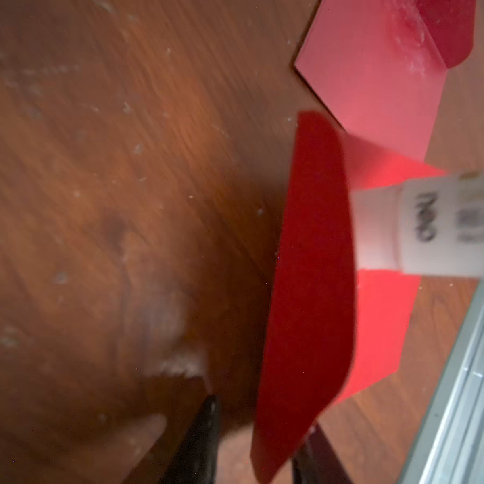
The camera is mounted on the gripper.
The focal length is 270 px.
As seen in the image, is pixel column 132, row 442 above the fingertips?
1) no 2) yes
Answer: 1) no
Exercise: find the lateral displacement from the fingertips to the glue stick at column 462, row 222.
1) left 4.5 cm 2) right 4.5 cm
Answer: 2) right 4.5 cm
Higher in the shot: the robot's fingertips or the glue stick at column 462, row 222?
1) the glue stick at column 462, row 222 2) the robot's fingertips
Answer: 1) the glue stick at column 462, row 222
